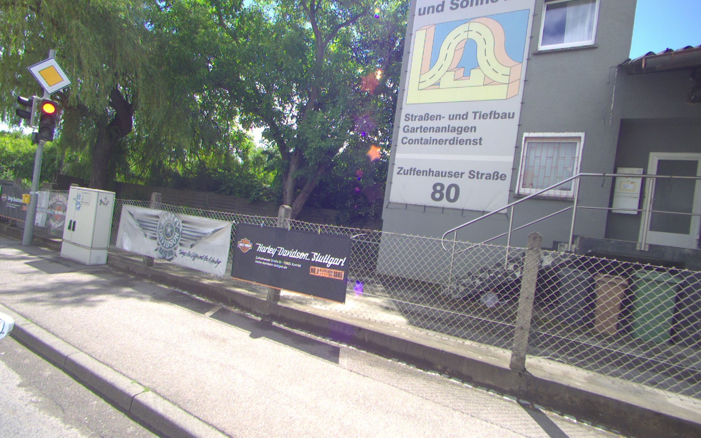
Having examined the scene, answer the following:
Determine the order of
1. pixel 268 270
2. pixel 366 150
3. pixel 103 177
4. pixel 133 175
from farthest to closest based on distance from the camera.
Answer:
pixel 133 175 → pixel 103 177 → pixel 366 150 → pixel 268 270

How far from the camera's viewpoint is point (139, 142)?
2040cm

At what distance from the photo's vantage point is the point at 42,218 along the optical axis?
847cm

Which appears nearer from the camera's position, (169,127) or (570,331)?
(570,331)

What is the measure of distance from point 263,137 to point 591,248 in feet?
50.6

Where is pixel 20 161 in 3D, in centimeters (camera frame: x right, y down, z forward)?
(-2673, -519, 2906)

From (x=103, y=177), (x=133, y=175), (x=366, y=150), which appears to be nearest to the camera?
(x=366, y=150)

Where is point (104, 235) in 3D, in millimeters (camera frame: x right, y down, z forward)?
(-4675, 120, 6802)

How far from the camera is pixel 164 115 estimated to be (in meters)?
14.2

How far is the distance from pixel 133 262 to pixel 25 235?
4226mm

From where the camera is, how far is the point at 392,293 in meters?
7.30

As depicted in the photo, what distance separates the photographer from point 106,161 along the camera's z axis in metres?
18.7

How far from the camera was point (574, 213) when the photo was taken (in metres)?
7.72

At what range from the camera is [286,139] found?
16207 mm

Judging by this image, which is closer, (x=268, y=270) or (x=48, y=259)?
(x=268, y=270)

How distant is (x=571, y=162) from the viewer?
8029 millimetres

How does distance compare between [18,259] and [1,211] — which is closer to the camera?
[18,259]

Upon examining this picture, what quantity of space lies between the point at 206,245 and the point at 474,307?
15.9 ft

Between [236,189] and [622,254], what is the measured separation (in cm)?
1663

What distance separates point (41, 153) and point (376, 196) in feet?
97.2

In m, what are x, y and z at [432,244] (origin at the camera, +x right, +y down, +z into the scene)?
(2.05, 0.38, 9.20)

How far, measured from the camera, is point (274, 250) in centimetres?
494

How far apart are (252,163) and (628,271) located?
18.9 meters
